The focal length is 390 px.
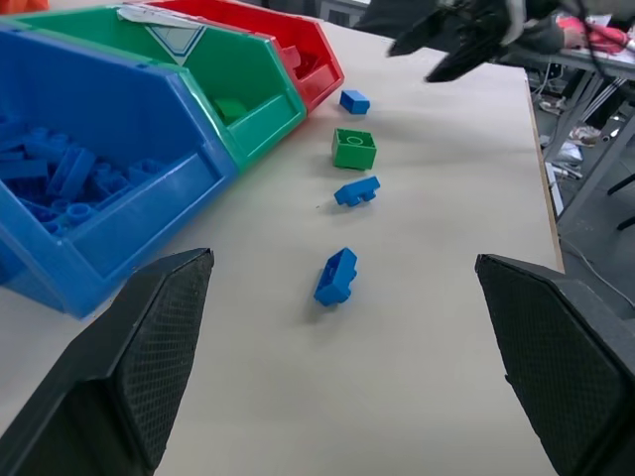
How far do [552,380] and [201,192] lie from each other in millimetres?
189

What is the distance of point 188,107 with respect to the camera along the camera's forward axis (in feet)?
0.72

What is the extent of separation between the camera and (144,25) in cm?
33.4

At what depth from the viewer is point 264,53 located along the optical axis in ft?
1.03

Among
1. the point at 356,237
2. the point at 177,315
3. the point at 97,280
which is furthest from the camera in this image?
the point at 356,237

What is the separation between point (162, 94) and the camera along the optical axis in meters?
0.22

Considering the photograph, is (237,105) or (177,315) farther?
(237,105)

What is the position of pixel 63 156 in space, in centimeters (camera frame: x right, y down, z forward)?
(-15.7, -5.2, 23.8)

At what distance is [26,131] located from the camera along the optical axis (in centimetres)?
25.7

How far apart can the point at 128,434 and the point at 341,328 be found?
0.489 feet

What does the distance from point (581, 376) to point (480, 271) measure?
0.127 ft

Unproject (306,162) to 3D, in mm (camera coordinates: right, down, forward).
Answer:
(-10, -67, 337)

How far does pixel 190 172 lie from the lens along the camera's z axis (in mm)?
212

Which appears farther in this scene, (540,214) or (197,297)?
(540,214)

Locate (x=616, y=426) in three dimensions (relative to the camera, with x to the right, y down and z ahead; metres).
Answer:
(0.045, 0.028, 0.057)

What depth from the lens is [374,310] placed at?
21.5cm

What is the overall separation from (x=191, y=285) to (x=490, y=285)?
7.0cm

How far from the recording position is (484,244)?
0.920ft

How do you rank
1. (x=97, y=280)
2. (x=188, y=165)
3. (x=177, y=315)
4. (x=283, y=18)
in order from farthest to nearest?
(x=283, y=18) → (x=188, y=165) → (x=97, y=280) → (x=177, y=315)

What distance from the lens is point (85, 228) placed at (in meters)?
0.16

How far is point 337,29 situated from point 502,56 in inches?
20.98

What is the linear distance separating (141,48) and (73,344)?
1.165ft
